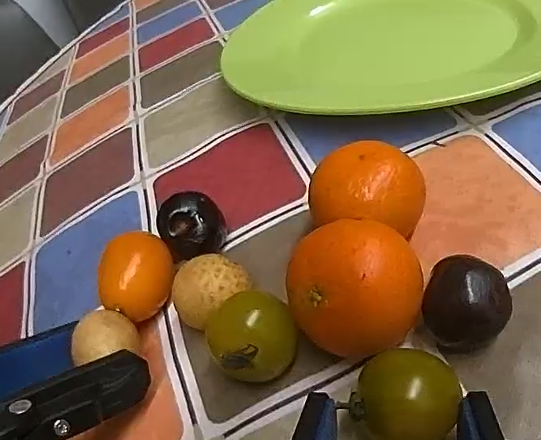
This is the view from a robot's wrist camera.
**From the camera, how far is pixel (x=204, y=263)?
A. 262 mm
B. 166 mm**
B.

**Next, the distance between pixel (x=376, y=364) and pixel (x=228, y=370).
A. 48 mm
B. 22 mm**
A.

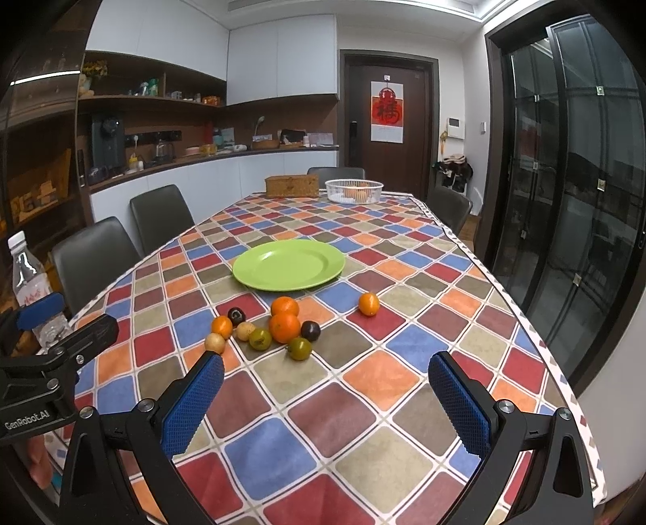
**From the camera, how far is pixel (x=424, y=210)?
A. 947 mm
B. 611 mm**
A.

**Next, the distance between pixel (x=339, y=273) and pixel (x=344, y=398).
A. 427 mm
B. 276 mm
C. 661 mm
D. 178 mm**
B.

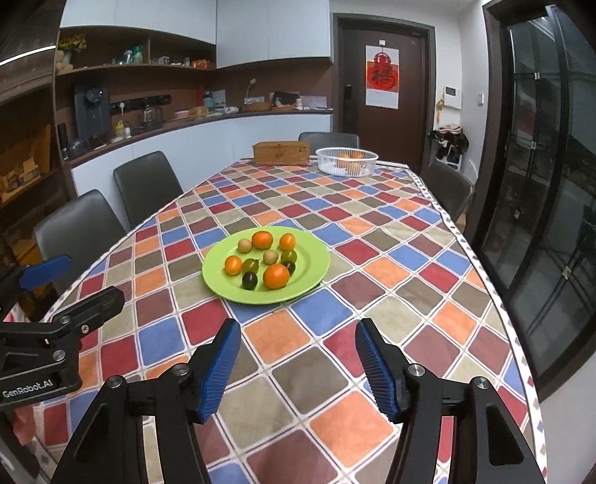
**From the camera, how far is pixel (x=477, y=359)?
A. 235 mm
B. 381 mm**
A.

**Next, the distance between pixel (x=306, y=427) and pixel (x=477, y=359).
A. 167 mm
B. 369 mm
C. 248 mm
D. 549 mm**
C.

